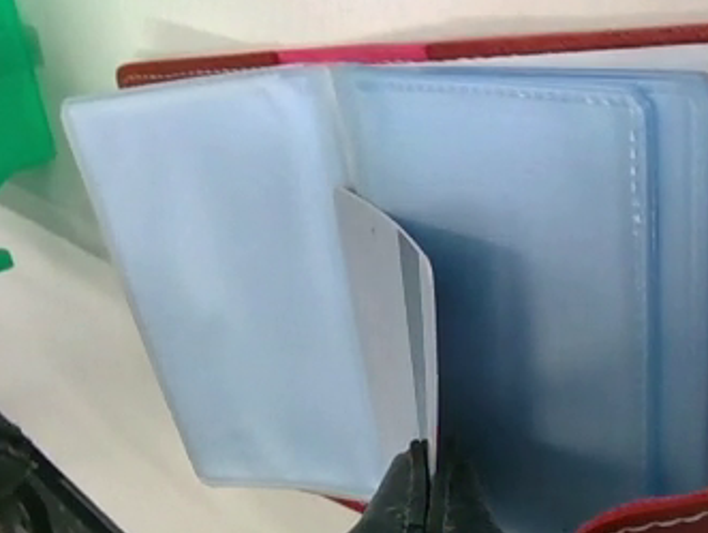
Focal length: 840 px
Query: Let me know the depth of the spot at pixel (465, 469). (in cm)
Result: 13.0 cm
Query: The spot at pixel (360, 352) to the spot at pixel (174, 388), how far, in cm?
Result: 5.1 cm
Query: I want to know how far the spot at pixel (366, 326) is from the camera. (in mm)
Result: 165 mm
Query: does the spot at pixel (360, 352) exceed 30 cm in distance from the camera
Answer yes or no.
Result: No
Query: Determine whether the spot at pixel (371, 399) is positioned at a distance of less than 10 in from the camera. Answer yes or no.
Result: Yes
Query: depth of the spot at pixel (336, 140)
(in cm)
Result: 15.3 cm
